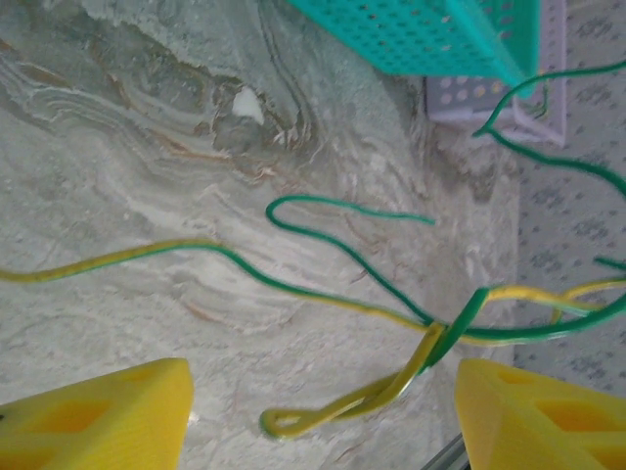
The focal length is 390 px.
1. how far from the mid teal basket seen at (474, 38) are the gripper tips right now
172 millimetres
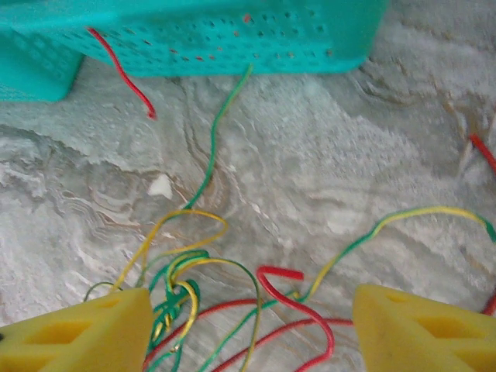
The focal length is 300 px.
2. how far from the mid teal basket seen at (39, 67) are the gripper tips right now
273 millimetres
